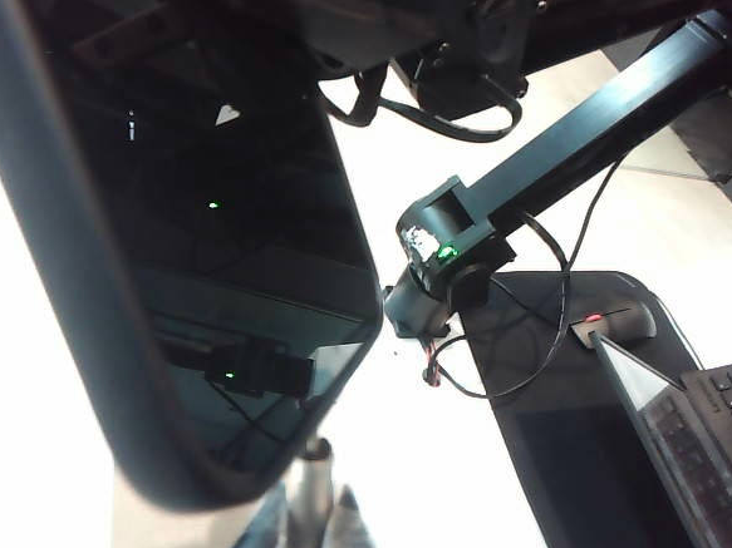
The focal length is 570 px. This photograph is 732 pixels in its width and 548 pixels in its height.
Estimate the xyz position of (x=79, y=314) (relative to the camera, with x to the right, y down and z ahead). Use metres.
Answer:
(-0.031, 0.004, 0.061)

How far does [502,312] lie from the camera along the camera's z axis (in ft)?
1.95

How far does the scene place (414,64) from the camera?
27.7 centimetres

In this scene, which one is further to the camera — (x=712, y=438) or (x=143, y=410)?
(x=712, y=438)

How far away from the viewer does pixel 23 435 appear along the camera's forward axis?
1.176 ft

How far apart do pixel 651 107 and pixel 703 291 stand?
0.51 metres

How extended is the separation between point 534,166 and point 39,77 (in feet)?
1.29

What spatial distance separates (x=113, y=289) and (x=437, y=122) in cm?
25.7

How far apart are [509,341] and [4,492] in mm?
427

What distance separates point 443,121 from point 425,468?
27.6 cm

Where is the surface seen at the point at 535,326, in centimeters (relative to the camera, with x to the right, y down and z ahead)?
(17.7, 5.5, 59.7)

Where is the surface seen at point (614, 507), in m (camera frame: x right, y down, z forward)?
(0.208, 0.195, 0.480)

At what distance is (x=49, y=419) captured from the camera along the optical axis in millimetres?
370

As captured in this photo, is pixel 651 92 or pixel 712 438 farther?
pixel 712 438

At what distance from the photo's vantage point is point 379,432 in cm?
45.3

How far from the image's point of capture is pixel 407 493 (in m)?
0.43

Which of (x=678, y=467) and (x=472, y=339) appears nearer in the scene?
(x=678, y=467)

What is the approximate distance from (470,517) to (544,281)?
0.31 meters

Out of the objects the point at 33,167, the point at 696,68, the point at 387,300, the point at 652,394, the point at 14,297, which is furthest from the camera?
the point at 387,300

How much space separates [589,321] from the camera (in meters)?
0.61

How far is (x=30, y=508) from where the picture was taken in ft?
1.10

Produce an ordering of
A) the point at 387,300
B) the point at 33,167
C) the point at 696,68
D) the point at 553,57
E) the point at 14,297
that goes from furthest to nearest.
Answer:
the point at 387,300 > the point at 14,297 > the point at 696,68 > the point at 553,57 > the point at 33,167

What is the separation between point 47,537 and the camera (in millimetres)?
328
